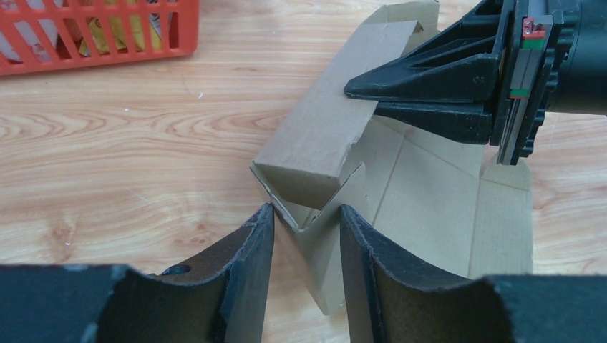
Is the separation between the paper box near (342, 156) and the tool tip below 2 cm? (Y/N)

N

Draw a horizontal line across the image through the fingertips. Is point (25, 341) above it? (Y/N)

N.

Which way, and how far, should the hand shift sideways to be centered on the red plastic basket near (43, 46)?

20.4 cm to the left.

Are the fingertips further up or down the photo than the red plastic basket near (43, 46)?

Down.

